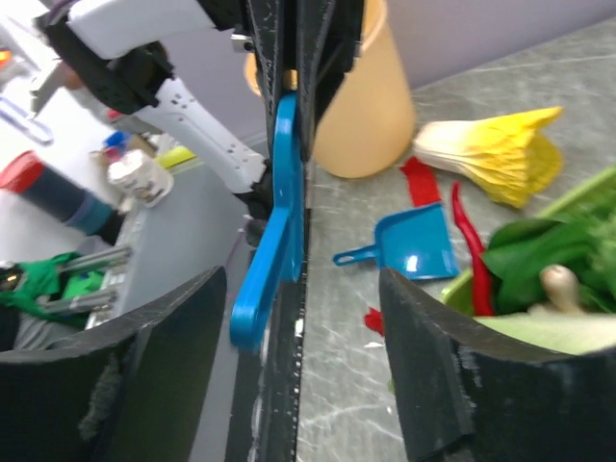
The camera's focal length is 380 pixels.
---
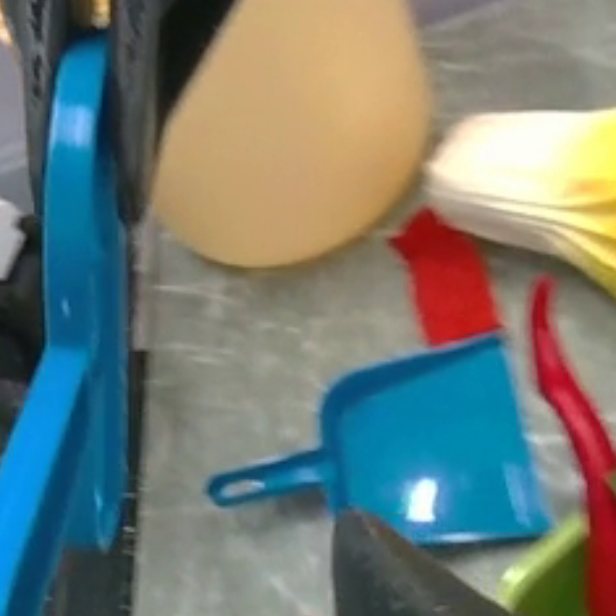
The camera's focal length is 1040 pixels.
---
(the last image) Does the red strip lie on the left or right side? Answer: right
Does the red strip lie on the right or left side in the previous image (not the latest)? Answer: right
